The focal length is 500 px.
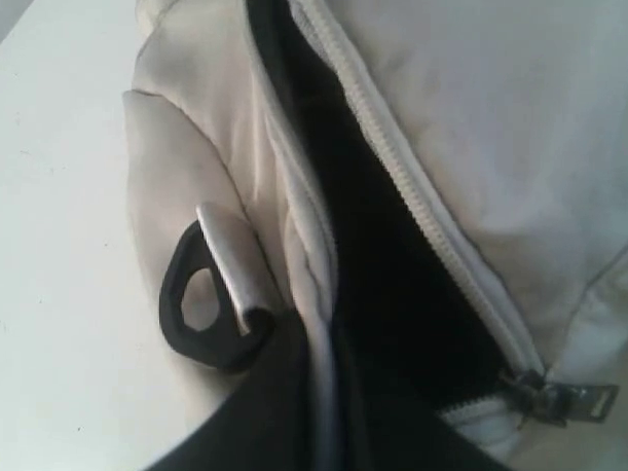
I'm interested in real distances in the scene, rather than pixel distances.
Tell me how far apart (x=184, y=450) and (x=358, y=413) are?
1.00 inches

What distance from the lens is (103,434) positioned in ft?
1.304

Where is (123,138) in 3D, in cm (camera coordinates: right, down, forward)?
(-16.4, -8.4, 43.7)

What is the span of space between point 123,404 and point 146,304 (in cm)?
7.5

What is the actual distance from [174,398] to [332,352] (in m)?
0.308

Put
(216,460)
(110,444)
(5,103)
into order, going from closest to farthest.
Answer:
(216,460)
(110,444)
(5,103)

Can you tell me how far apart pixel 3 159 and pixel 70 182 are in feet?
0.373

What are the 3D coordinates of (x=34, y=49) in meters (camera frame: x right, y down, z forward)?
(-0.290, -0.192, 0.523)

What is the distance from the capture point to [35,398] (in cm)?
44.0

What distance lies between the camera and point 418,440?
0.069 metres

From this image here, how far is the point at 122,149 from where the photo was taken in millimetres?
435

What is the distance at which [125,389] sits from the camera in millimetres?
393

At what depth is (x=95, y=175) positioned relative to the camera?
1.469ft

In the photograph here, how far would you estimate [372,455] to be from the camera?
0.216 feet

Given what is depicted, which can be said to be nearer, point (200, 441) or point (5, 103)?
point (200, 441)

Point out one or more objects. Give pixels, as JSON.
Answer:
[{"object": "black D-ring", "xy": [209, 304]}]

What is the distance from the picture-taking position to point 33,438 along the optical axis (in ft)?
1.424

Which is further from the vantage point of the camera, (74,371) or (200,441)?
(74,371)
